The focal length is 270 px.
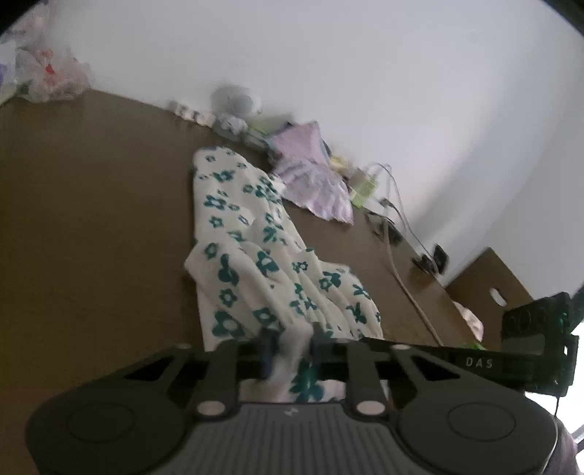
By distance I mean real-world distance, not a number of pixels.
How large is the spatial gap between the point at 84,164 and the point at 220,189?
17.1 centimetres

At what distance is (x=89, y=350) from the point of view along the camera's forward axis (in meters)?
0.121

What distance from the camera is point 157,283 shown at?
187mm

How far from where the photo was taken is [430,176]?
839 millimetres

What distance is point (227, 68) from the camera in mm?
511

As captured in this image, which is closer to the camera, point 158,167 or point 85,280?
point 85,280

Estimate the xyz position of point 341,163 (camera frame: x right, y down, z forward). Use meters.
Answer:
(0.151, -0.295, 0.743)

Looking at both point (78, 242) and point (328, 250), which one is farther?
point (328, 250)

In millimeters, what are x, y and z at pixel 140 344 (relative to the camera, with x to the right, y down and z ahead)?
(-92, 48, 146)

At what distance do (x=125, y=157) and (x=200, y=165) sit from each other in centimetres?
10.5

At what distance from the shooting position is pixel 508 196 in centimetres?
96.9

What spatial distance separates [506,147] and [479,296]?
65.0cm

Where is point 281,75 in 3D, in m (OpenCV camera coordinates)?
(-0.020, -0.470, 0.553)

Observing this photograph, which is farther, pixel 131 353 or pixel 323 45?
pixel 323 45

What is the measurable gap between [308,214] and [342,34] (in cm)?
50.2

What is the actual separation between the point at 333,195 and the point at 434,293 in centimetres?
31.4

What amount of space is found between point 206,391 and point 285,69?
705mm

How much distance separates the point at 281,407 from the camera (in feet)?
0.201

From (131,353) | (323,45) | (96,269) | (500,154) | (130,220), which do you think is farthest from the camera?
(500,154)

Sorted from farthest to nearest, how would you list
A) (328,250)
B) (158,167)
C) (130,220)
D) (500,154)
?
(500,154)
(328,250)
(158,167)
(130,220)

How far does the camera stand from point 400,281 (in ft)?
1.532

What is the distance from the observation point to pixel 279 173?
49.3 centimetres

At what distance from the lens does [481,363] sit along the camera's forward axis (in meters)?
0.152
